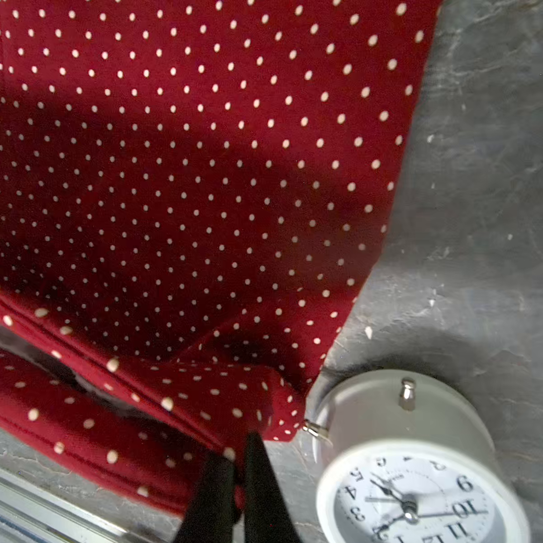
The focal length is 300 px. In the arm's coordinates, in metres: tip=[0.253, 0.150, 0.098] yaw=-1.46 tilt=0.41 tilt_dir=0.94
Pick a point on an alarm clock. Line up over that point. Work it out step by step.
Alarm clock: pixel (386, 419)
Going straight down, the gripper lands at: (243, 445)
Error right in the picture: about 0.048 m
Error up in the picture: about -0.017 m (measured parallel to the ground, though from here the point appears above the landing spot)
Picture right, in the arm's axes = (cos(yaw), sin(yaw)) = (cos(-1.46), sin(-1.46)) = (0.111, -0.994)
Picture up, in the arm's axes = (-sin(yaw), cos(yaw)) = (0.994, 0.111)
Move = error right * picture right + error up * picture up = 0.048 * (0.111, -0.994) + (-0.017) * (0.994, 0.111) = (-0.012, -0.050) m
New position = tip + move = (0.253, 0.150) + (-0.012, -0.050) = (0.241, 0.100) m
Length of the move = sqrt((-0.012)^2 + (-0.050)^2) = 0.051 m
Lined up already (within 0.02 m)? 0.051 >= 0.02, so no
